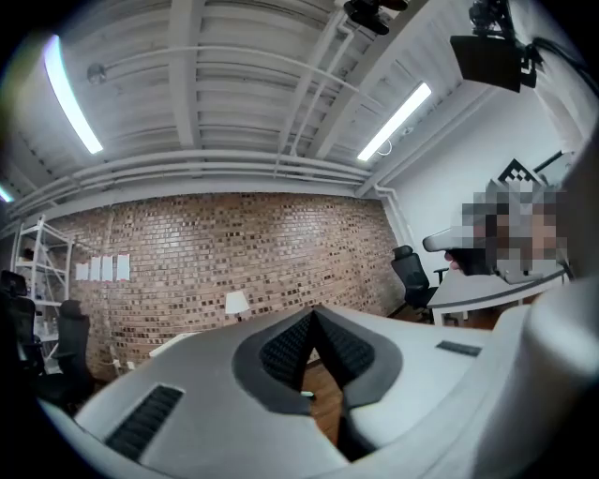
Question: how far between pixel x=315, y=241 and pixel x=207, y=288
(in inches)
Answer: 55.5 inches

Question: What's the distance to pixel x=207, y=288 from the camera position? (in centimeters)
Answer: 129.3 centimeters

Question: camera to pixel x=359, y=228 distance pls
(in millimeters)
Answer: 2323 millimeters

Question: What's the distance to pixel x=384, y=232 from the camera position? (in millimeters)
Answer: 2556 millimeters

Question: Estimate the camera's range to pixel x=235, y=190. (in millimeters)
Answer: 1718 millimeters

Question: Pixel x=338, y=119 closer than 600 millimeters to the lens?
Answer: no

